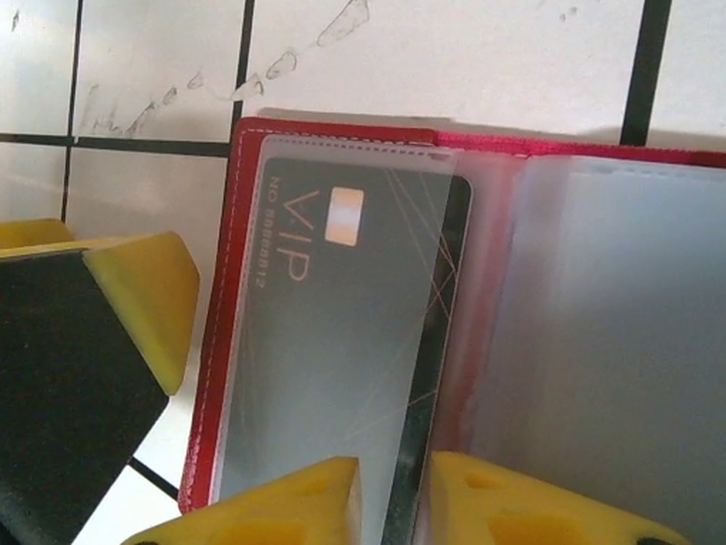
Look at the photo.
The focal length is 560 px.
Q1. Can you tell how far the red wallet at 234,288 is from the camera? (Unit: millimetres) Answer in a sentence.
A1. From where the picture was taken, the red wallet at 234,288 is about 148 mm away.

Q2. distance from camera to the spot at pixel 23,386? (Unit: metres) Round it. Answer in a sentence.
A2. The spot at pixel 23,386 lies at roughly 0.10 m from the camera.

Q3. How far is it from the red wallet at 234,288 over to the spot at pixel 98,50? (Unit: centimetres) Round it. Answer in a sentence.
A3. From the red wallet at 234,288 to the spot at pixel 98,50 it is 11 cm.

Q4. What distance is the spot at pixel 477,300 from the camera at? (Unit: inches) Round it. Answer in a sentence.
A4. The spot at pixel 477,300 appears at a camera distance of 4 in.

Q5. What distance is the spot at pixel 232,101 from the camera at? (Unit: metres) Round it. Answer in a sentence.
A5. The z-distance from the camera to the spot at pixel 232,101 is 0.15 m.

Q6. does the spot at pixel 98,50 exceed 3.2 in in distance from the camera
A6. yes

